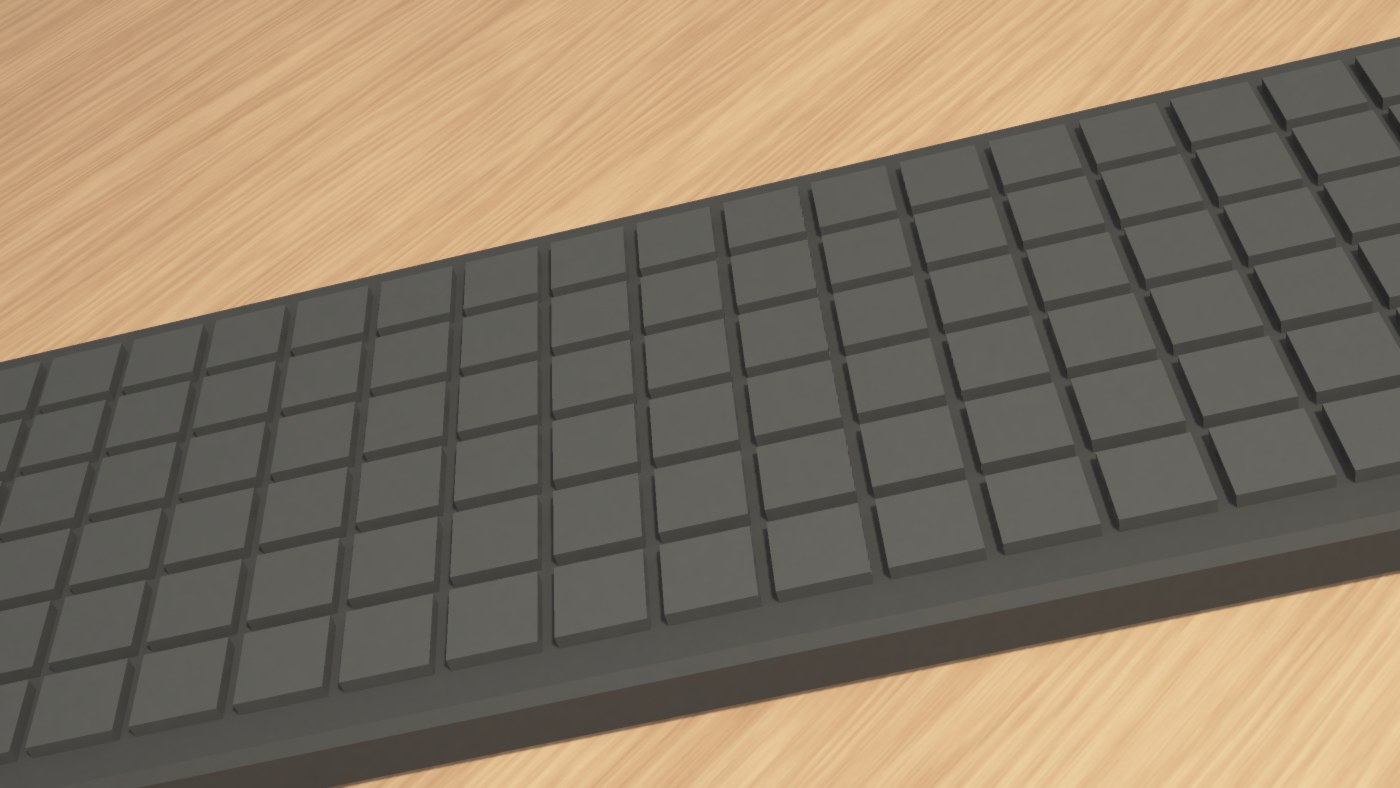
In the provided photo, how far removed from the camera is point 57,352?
1.305 ft

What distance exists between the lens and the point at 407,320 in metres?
0.371

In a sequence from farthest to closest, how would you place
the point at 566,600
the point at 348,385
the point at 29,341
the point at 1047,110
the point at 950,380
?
the point at 29,341, the point at 1047,110, the point at 348,385, the point at 950,380, the point at 566,600

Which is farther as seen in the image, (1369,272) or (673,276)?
(673,276)

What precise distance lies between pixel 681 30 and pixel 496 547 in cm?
19.7

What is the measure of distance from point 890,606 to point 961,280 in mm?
78

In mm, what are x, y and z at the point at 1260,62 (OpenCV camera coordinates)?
(126, -74, 397)

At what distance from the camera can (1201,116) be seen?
36.0 cm

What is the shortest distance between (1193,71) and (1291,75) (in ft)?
0.130

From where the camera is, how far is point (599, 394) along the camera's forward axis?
1.114 ft

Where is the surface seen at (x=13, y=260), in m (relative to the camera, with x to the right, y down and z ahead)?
(-0.178, -0.035, 0.458)

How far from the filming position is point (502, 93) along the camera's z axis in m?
0.463

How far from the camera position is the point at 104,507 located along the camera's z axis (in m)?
0.349

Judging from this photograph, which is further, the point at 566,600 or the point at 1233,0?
the point at 1233,0

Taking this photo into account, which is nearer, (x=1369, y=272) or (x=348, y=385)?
(x=1369, y=272)

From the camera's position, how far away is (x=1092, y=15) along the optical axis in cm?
42.6

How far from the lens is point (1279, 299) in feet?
1.036

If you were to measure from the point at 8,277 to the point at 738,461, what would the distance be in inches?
9.14

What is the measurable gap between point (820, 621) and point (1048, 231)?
0.100 meters

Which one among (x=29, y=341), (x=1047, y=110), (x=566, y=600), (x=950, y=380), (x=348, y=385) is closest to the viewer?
(x=566, y=600)

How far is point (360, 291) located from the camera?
0.383 meters

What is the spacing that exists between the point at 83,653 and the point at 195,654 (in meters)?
0.023

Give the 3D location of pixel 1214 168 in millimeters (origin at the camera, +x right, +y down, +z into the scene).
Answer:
(101, -44, 347)
